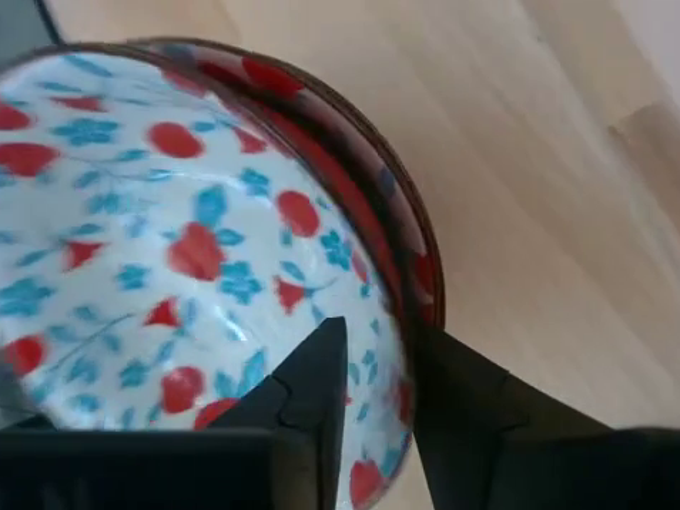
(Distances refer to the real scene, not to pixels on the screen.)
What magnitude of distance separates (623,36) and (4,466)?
0.29 m

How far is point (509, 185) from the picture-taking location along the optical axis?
0.14 meters

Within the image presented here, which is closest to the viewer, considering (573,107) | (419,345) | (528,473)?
(528,473)

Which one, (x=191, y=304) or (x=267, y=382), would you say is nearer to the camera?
(x=267, y=382)

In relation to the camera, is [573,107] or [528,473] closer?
[528,473]

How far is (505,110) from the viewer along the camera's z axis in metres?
0.13

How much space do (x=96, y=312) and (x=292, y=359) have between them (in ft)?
0.30

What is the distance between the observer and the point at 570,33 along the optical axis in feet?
0.81

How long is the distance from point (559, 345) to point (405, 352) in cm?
6.7

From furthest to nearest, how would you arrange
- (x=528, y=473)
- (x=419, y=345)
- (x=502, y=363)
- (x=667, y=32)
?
(x=667, y=32) → (x=502, y=363) → (x=419, y=345) → (x=528, y=473)

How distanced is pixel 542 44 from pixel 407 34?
0.04 m

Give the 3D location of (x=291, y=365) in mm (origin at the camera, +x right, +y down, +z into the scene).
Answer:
(-8, 19, 78)

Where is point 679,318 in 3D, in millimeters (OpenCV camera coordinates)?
(87, 16, 118)

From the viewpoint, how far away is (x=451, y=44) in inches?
5.45

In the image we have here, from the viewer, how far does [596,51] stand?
0.791 ft

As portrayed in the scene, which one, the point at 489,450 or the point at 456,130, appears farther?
the point at 456,130

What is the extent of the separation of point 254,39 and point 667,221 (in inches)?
8.67

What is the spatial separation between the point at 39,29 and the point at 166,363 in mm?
2484

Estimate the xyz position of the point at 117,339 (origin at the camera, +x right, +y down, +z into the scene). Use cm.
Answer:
(-6.9, 2.6, 14.1)

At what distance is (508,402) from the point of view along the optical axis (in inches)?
2.58

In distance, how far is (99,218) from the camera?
0.14m

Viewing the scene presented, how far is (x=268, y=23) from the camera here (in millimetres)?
175

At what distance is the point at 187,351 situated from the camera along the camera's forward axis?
0.472 ft
